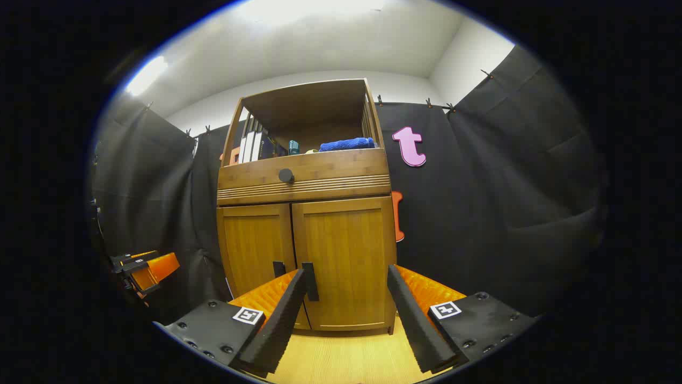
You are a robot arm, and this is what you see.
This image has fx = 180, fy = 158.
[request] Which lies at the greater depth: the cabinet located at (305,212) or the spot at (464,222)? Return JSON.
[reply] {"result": "spot at (464,222)"}
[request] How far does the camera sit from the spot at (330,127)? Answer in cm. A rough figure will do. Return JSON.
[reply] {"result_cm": 98}
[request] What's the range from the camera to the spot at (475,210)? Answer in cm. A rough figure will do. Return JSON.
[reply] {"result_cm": 86}
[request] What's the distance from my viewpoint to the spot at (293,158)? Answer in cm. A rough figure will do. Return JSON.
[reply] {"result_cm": 51}
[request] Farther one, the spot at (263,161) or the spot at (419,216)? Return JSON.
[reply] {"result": "spot at (419,216)"}
